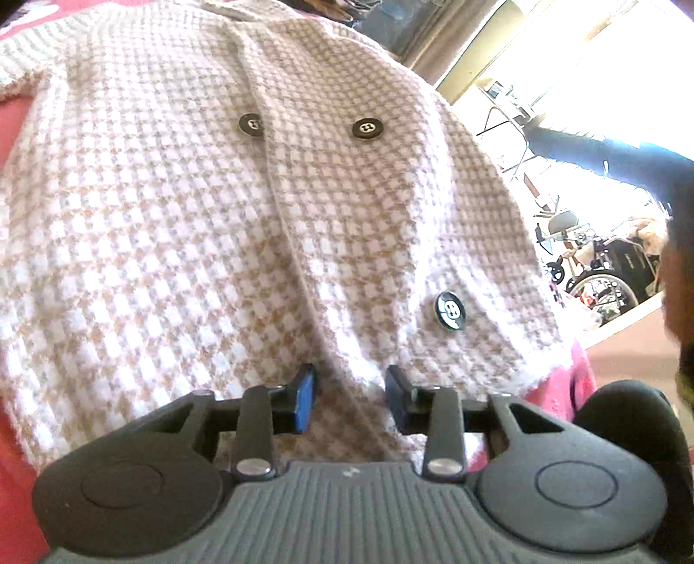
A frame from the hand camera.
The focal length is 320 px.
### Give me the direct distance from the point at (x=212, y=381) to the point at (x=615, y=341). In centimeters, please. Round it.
I'd say 141 cm.

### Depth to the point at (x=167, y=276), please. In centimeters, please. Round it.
Roughly 13 cm.

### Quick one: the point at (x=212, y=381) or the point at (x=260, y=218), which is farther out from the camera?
The point at (x=260, y=218).

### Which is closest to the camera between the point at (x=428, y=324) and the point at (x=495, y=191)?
Pretty sure it's the point at (x=428, y=324).

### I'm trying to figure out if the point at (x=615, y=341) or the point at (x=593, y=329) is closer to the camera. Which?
The point at (x=615, y=341), I think.

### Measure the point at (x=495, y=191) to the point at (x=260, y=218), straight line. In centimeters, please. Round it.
The distance is about 16 cm.

